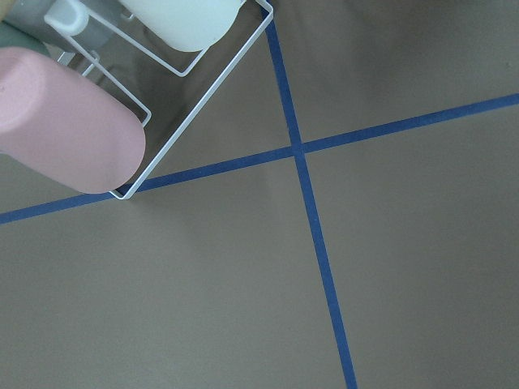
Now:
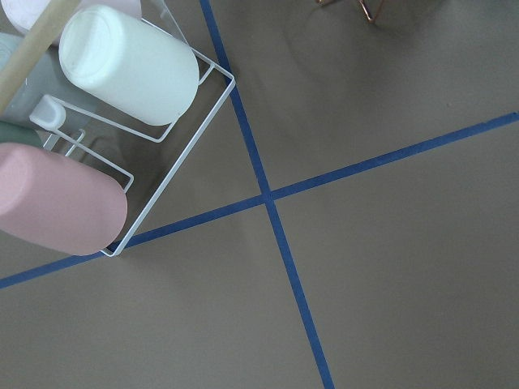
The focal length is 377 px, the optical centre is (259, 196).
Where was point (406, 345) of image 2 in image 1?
[430, 320]
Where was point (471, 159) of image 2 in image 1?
out of view
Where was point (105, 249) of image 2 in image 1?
[115, 191]
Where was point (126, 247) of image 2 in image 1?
[138, 191]
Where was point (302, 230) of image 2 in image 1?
[331, 189]
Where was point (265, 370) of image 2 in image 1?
[278, 333]
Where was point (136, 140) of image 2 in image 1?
[156, 73]
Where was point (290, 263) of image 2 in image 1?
[316, 223]
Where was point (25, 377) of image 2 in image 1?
[22, 319]
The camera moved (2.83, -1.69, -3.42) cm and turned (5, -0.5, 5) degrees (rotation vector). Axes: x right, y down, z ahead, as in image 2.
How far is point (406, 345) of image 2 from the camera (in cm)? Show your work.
In image 1: (430, 320)
Lens distortion: small
Without the rotation = (430, 320) rotated by (-5, 0.5, -5) degrees = (452, 342)
Disparity in x = 452 - 406 = 46 px
Pixels from centre = 452 - 259 = 193 px
Depth = (focal length * move right - pixels from centre * move ahead) / disparity = (377 * 2.83 - 193 * (-3.42)) / 46 = (1066.91 - (-660.06)) / 46 = 1726.97 / 46 = 37.5 cm
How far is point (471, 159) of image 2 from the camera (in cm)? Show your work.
In image 1: out of view, so can't triangulate
Depth by eye ~ 38.1 cm
